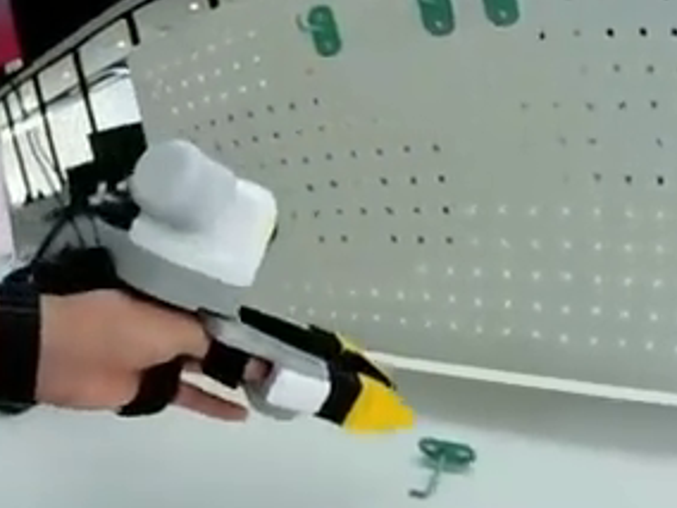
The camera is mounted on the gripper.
Tell me which of the point at (539,337) and the hook near (439,459) sits nearer to the lens.
(A) the hook near (439,459) (B) the point at (539,337)
Answer:
(A) the hook near (439,459)
Estimate the distance between the camera and the point at (299,20).
(A) 8.7 in (B) 2.5 in (C) 16.2 in (D) 4.6 in
Answer:
(C) 16.2 in
which of the point at (165,39) and the point at (129,440) does the camera see from farther away
(A) the point at (165,39) (B) the point at (129,440)
Answer:
(A) the point at (165,39)
Camera-to-point at (315,46) range?
(A) 29.1 in (B) 16.4 in
Answer:
(B) 16.4 in
Would you say the point at (270,184) sits under 30 in away from the camera?
(A) Yes (B) No
Answer:
(A) Yes
How far does the camera sit from the point at (377,313)?
(A) 18.9 in (B) 13.0 in
Answer:
(A) 18.9 in
